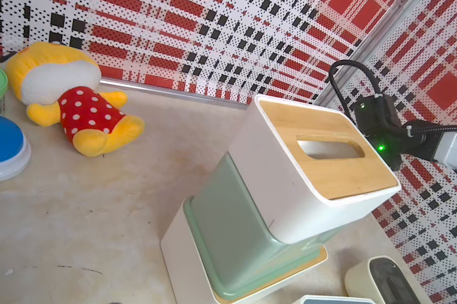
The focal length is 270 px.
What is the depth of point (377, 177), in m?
0.293
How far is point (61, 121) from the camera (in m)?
0.381
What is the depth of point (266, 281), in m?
0.322
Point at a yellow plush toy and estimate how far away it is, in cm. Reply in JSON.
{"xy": [53, 74], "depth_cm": 37.7}
